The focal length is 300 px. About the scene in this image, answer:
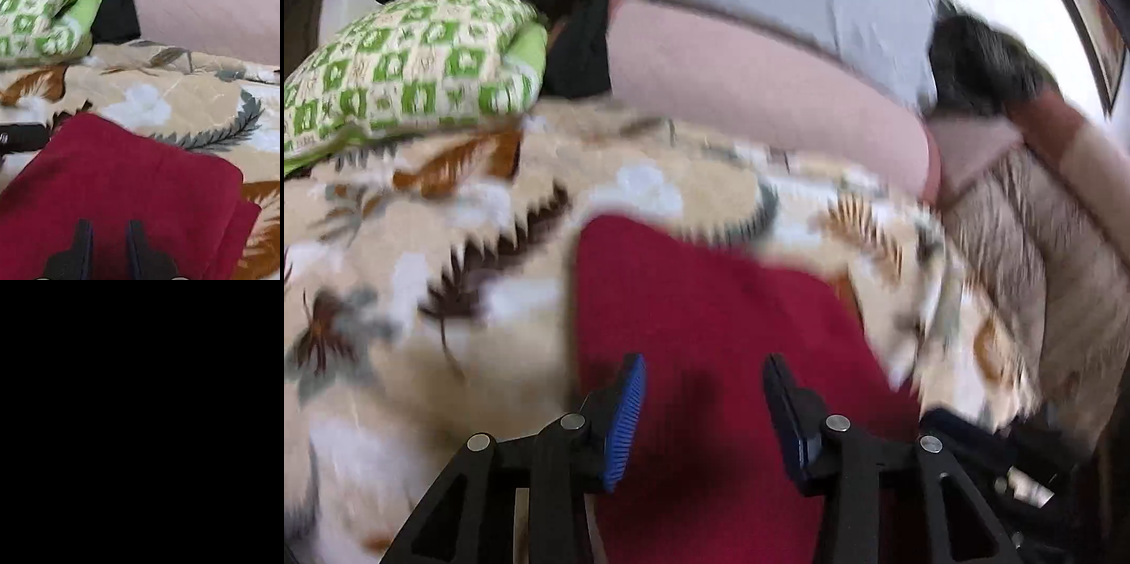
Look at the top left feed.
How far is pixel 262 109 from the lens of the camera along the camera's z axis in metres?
0.346

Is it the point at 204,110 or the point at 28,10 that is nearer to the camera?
the point at 204,110

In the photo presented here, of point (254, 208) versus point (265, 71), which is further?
point (265, 71)

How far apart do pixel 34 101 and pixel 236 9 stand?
13.66 inches

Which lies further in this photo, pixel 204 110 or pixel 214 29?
pixel 214 29

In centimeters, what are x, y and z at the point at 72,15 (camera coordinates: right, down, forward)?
(-11.9, -22.9, 50.6)

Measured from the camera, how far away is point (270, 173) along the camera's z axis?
283mm

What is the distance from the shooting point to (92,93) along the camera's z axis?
43.7 cm

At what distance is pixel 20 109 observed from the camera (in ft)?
1.387

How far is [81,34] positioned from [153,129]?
0.231m

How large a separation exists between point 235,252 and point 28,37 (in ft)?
1.409

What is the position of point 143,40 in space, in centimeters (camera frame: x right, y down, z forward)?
(0.8, -17.4, 50.3)

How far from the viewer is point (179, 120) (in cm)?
36.6

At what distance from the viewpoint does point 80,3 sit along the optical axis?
54.6cm

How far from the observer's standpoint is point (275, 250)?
0.218 m

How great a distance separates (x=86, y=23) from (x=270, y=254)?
1.513ft

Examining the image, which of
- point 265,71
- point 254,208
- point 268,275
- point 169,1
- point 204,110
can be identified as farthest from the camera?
point 169,1

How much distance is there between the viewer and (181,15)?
0.468 metres

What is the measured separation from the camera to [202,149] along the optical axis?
32.9cm

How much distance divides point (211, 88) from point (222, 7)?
6.41 inches

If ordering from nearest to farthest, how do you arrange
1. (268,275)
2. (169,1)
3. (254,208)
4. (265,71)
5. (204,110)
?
(268,275) → (254,208) → (204,110) → (265,71) → (169,1)

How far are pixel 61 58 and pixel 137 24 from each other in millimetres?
144

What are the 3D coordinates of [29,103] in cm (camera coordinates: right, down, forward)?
(-16.4, -5.6, 42.4)
